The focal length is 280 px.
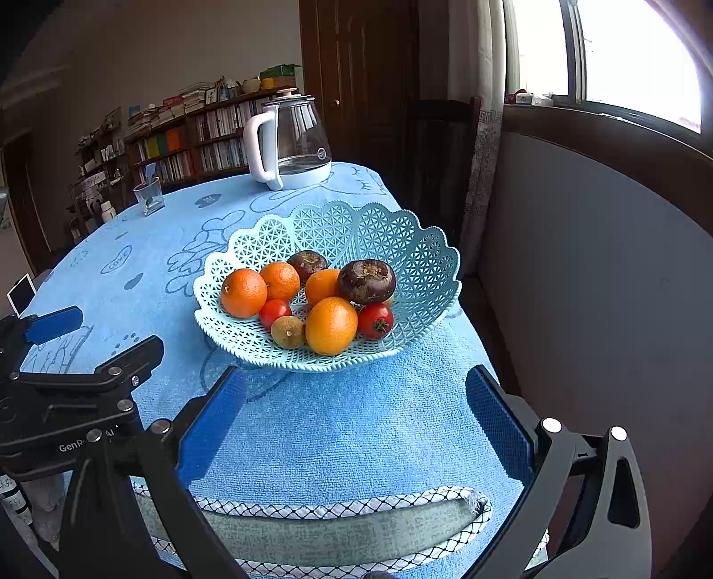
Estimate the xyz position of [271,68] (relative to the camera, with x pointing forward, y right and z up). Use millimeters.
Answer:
(1286, -539, 1462)

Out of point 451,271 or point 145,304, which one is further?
point 145,304

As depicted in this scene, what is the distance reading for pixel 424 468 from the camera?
0.125 metres

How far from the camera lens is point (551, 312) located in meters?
0.627

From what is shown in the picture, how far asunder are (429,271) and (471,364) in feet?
0.290

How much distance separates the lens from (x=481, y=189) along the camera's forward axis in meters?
0.958

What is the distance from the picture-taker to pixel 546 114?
522mm

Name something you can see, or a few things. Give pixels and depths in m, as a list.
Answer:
- kettle (290, 142): 0.462 m
- basket (338, 227): 0.298 m

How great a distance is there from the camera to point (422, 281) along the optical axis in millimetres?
235

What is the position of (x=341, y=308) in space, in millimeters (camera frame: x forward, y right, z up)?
(192, -9, -12)

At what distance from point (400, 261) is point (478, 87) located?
979 millimetres

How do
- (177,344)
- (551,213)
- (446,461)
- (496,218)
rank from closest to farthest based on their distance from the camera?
(446,461)
(177,344)
(551,213)
(496,218)

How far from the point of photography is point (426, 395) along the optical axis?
16.7cm

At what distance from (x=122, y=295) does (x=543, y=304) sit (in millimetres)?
959

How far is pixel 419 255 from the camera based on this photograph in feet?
0.822

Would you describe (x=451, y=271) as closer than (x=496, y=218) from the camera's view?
Yes

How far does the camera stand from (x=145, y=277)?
0.992ft

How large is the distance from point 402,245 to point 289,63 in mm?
1958
